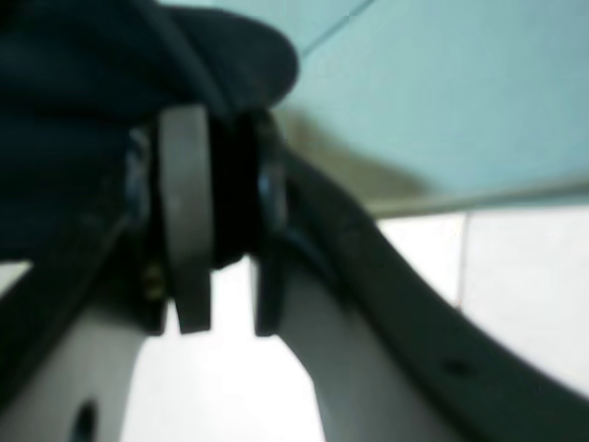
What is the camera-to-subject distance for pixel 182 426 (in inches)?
10.86

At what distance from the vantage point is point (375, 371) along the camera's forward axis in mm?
67

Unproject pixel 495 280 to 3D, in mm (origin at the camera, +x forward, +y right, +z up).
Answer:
(376, 129, -37)

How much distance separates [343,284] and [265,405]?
242mm

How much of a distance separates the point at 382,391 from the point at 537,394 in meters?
0.02

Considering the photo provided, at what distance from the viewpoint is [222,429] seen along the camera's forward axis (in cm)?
28.6

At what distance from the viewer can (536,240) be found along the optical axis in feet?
1.30

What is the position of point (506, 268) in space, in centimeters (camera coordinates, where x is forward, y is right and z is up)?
(38.1, 13.8, -3.0)

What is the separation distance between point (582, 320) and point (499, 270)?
0.08 meters

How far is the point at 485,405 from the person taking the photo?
56mm

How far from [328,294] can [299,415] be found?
24.8cm

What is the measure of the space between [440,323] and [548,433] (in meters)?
0.02

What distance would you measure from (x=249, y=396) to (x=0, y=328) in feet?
0.81

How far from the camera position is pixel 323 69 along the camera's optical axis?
303mm

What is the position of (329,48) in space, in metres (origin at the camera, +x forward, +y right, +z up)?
(0.305, 0.019, 0.098)

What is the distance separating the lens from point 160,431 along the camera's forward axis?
27.1cm

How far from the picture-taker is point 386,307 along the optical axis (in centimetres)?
6.8

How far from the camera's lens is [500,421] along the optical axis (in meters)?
0.05
